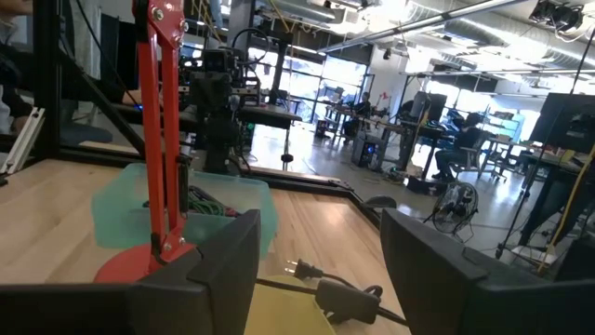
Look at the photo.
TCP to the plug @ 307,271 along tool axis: 0.25 meters
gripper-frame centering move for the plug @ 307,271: right by 0.01 meters, down by 0.23 meters
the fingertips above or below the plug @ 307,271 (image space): above
